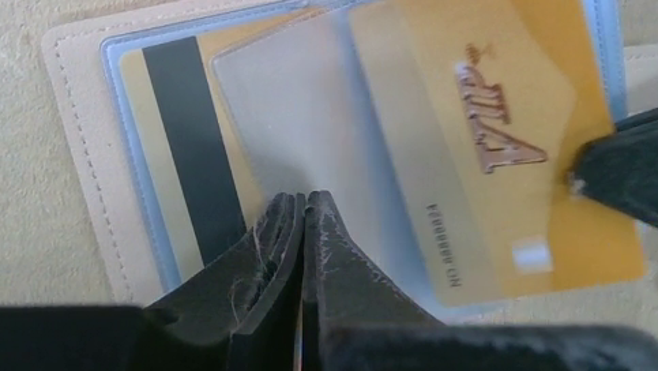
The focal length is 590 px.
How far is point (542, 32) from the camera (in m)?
0.136
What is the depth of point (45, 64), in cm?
13.7
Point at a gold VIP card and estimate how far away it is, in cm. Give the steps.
Location: (477, 56)
Edges: (394, 165), (608, 109)
Apparent size = sqrt((608 - 394)^2 + (165 - 109)^2) = 221 px
Actual size ≈ 5.3 cm
Distance from the camera = focal length * actual size / apparent size = 590 * 5.3 / 221 = 14.1 cm
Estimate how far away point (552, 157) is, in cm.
14.1
